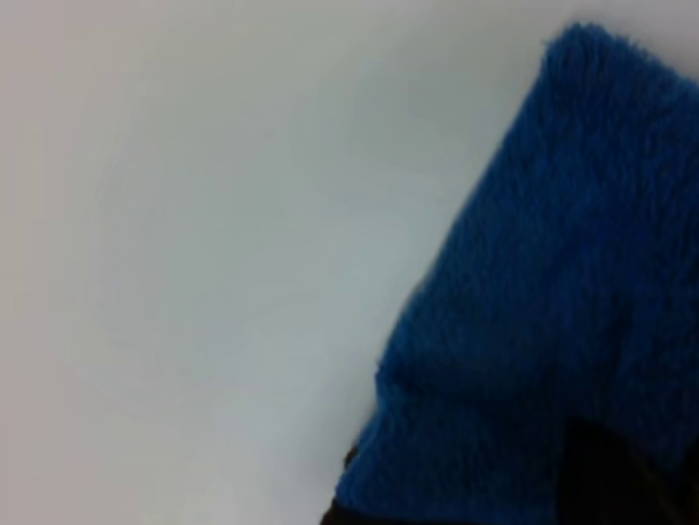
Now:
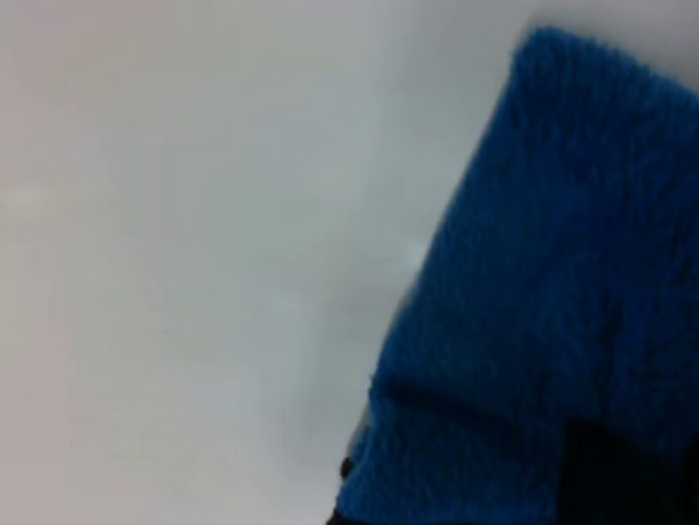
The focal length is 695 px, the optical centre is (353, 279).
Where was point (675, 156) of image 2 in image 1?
moved
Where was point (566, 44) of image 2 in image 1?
moved
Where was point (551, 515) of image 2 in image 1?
moved
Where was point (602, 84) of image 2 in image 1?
moved
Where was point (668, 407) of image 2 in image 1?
moved
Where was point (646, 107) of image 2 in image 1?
moved
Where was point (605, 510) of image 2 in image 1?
on the gripper
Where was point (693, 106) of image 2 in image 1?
moved
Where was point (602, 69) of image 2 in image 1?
moved
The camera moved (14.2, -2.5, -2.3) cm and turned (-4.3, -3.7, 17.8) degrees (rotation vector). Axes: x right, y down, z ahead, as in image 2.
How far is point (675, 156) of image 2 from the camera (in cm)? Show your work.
Match in image 1: it moved, so can't triangulate
Depth ~ 11.6 cm
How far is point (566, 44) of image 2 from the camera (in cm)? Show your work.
Match in image 1: it moved, so can't triangulate
Depth ~ 11.4 cm
